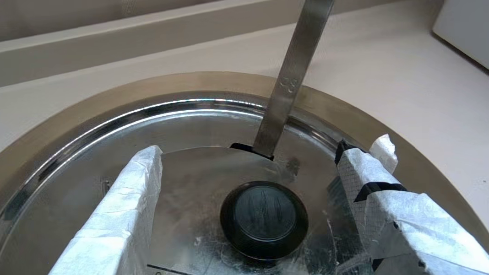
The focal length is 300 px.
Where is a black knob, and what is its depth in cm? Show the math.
Pixel: (264, 220)
Endpoints: (233, 190), (294, 250)
Span in the image = sqrt((294 - 233)^2 + (250 - 190)^2) = 86 px
Physical span ≈ 4.4 cm
Depth = focal length * physical span / span in the image = 300 * 4.4 / 86 = 15.3 cm
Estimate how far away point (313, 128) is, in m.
0.197
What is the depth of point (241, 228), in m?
0.147
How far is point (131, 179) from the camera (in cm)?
9.7
